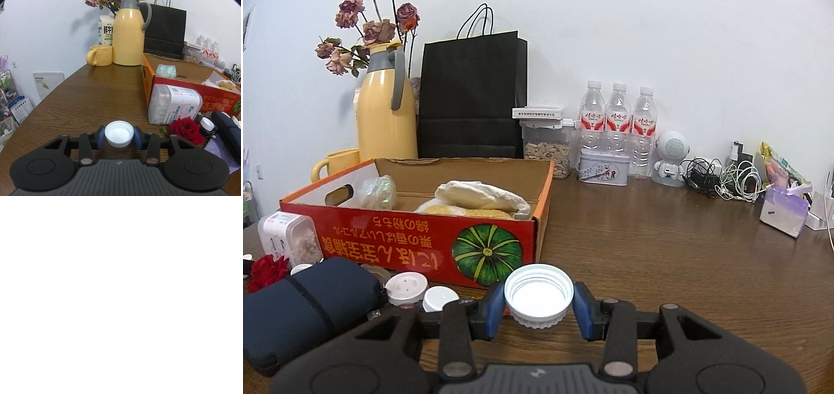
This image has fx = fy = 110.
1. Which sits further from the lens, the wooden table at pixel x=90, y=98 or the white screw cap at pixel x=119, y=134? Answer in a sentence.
As for the white screw cap at pixel x=119, y=134 and the wooden table at pixel x=90, y=98, the farther away is the wooden table.
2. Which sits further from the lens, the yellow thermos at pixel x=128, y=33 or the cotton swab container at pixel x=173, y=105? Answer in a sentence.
As for the cotton swab container at pixel x=173, y=105 and the yellow thermos at pixel x=128, y=33, the farther away is the yellow thermos.
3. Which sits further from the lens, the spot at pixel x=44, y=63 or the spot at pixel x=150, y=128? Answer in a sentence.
As for the spot at pixel x=150, y=128 and the spot at pixel x=44, y=63, the farther away is the spot at pixel x=44, y=63.
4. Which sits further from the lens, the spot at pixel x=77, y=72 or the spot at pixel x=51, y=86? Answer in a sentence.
As for the spot at pixel x=51, y=86 and the spot at pixel x=77, y=72, the farther away is the spot at pixel x=51, y=86.
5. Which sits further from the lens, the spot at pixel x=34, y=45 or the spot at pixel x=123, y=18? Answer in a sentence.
As for the spot at pixel x=123, y=18 and the spot at pixel x=34, y=45, the farther away is the spot at pixel x=34, y=45.
